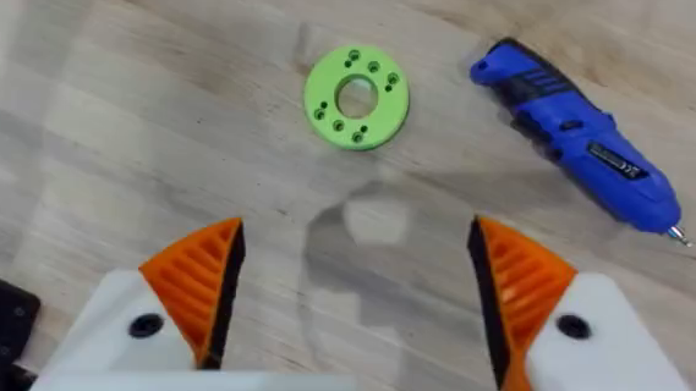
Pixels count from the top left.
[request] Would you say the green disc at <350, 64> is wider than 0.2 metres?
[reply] nope
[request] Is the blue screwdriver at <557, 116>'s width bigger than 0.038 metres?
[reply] yep
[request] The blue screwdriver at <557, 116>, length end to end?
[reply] 0.200 metres.
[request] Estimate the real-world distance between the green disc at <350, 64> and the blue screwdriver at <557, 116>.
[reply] Just about 0.172 metres.
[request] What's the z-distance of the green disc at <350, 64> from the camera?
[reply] I'd estimate 0.382 metres.
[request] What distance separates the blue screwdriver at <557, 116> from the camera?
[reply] 0.347 metres, roughly.
